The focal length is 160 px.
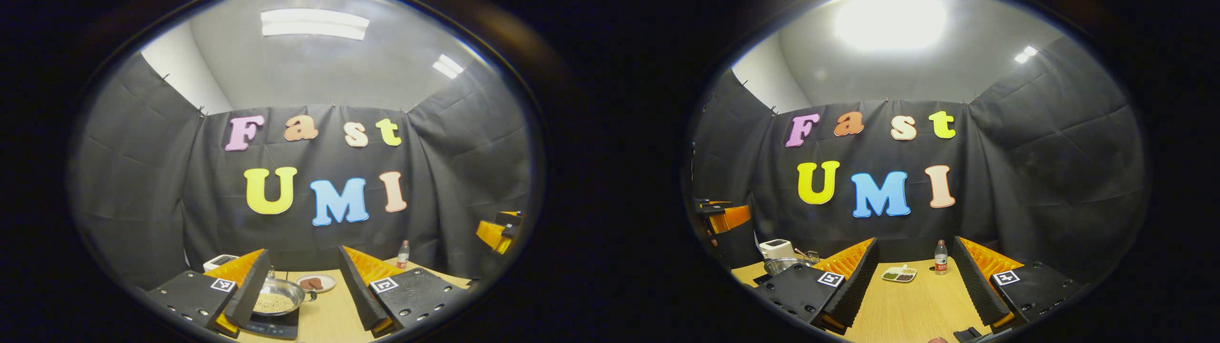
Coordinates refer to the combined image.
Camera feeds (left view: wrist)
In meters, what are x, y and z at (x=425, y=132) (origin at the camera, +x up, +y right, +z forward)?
(0.405, 1.046, 0.958)

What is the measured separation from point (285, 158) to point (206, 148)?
2.188ft

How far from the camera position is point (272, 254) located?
829 millimetres

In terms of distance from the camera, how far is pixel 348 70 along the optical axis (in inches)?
71.65

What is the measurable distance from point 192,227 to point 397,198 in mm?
1479

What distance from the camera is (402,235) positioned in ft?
2.809

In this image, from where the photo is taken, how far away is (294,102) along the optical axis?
8.440 ft

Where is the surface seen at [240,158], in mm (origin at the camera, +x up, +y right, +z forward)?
(124, -463, 1022)

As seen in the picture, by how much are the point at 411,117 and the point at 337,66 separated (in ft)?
5.044

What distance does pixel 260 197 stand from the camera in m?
0.927

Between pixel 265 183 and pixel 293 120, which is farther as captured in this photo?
pixel 293 120

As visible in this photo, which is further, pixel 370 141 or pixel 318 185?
pixel 370 141

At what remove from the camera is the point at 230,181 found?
37.53 inches

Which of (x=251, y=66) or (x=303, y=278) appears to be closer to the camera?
(x=303, y=278)

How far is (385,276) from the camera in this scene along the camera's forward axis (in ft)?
0.243

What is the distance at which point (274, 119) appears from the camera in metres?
1.196

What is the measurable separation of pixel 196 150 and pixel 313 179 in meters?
0.966
